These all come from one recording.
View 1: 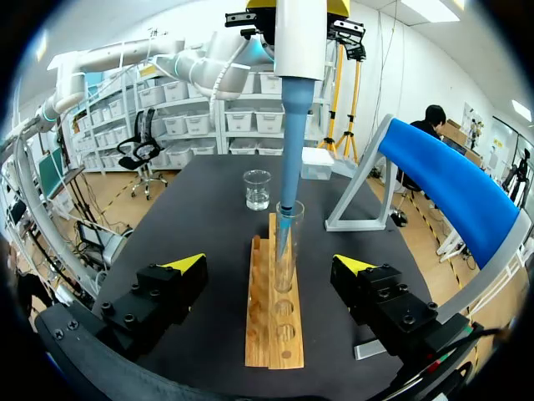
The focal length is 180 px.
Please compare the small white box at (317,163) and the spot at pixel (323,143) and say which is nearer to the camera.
the small white box at (317,163)

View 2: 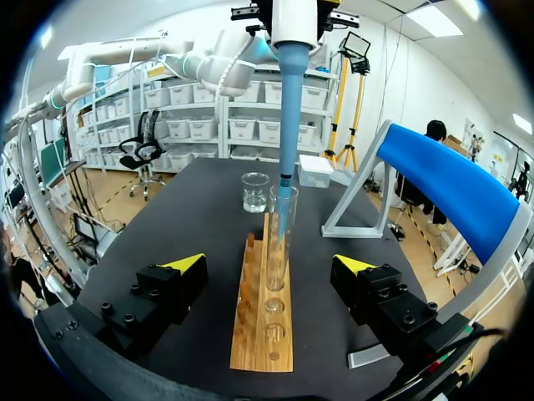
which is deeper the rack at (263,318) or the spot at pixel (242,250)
the spot at pixel (242,250)

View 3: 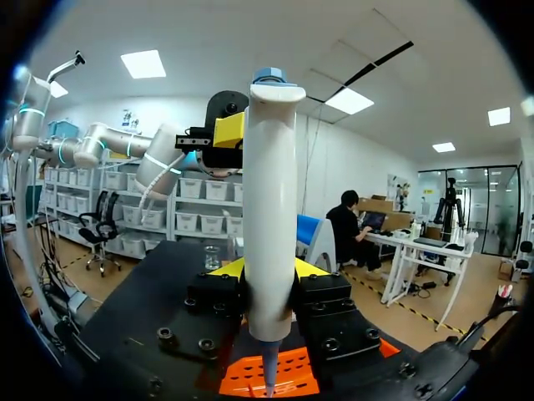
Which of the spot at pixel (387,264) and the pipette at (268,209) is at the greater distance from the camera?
the spot at pixel (387,264)

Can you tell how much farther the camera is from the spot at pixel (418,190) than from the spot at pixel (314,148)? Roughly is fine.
127cm

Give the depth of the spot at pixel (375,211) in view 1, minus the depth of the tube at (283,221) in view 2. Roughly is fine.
31cm

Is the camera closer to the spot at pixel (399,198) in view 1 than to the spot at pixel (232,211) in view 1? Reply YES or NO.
NO

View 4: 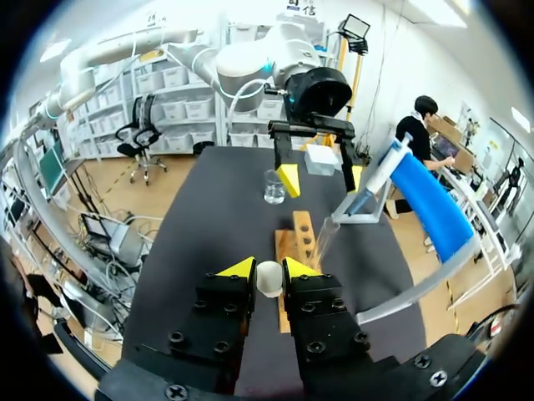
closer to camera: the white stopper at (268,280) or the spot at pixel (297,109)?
the white stopper at (268,280)

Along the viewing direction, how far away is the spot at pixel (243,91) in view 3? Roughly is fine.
238cm

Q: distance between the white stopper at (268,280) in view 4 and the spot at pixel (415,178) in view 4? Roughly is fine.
31cm

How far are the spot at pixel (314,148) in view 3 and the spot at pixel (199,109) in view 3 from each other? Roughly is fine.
211cm

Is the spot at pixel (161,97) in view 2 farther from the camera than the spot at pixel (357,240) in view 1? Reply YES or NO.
YES

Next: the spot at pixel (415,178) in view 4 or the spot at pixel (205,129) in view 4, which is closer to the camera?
the spot at pixel (415,178) in view 4

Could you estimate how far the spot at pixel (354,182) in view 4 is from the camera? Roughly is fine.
23cm

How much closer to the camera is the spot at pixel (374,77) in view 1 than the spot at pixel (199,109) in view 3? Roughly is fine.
78cm

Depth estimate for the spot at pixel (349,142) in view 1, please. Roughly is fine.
181cm

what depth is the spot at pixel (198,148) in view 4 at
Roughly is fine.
183cm

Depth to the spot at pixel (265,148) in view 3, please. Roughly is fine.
7cm

